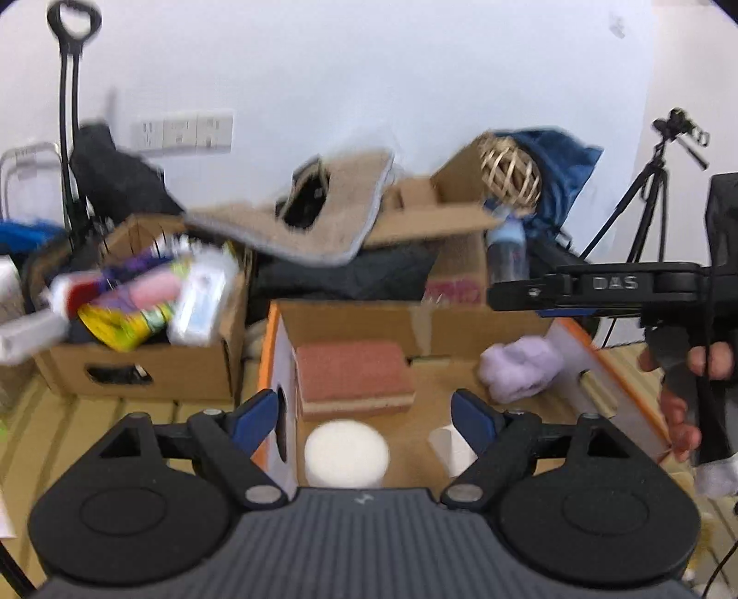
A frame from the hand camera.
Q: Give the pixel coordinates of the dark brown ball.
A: The camera can't see the dark brown ball from here.
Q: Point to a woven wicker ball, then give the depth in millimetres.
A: (509,173), 709 millimeters
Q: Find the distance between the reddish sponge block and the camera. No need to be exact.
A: 300 millimeters.
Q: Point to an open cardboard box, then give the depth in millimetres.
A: (415,317), 342 millimeters
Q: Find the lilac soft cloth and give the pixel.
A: (518,368)
